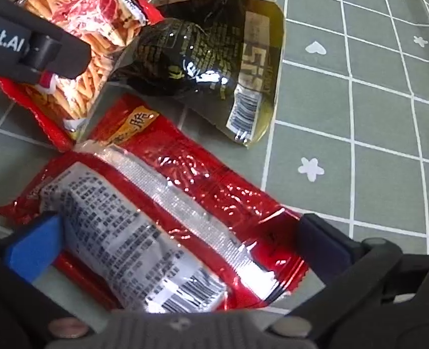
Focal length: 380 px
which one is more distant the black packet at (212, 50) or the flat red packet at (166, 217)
Between the flat red packet at (166, 217) and the black packet at (212, 50), the one that lies farther from the camera is the black packet.
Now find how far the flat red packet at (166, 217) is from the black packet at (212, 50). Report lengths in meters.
The distance separating the black packet at (212, 50) and the flat red packet at (166, 217) is roughly 0.093 meters.
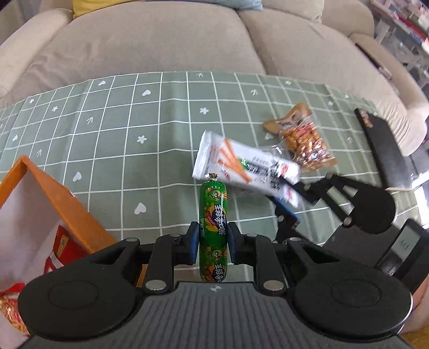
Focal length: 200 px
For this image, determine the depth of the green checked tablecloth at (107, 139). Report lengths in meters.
The range from the camera to the green checked tablecloth at (107, 139) is 0.256 meters.
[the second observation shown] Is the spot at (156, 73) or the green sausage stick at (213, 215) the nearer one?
Of the two, the spot at (156, 73) and the green sausage stick at (213, 215), the one nearest the camera is the green sausage stick at (213, 215).
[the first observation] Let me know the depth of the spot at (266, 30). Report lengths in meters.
As far as I can tell, the spot at (266, 30) is 0.179 meters from the camera.
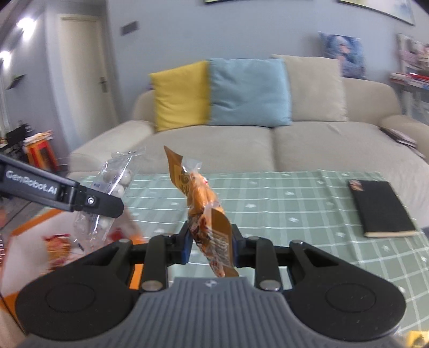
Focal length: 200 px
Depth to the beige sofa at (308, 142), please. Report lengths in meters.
The depth of the beige sofa at (308, 142) is 0.712 meters.
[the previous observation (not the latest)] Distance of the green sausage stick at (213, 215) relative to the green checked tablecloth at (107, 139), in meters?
The straight-line distance between the green checked tablecloth at (107, 139) and the green sausage stick at (213, 215) is 0.210 meters.
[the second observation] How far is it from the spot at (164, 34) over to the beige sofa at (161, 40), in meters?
The 3D distance between the spot at (164, 34) and the beige sofa at (161, 40) comes to 0.030 meters.
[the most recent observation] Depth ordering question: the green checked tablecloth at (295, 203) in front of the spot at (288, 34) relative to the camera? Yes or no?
yes
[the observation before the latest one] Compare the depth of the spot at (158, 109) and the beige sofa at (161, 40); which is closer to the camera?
Looking at the spot at (158, 109) and the beige sofa at (161, 40), what sits nearer the lens is the spot at (158, 109).
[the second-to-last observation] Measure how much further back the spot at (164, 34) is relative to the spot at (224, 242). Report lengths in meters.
Subtracting the depth of the spot at (224, 242) from that of the spot at (164, 34) gives 0.245 meters.
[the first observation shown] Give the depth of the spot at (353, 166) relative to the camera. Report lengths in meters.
Along the camera's viewing axis, the spot at (353, 166) is 0.194 meters out.
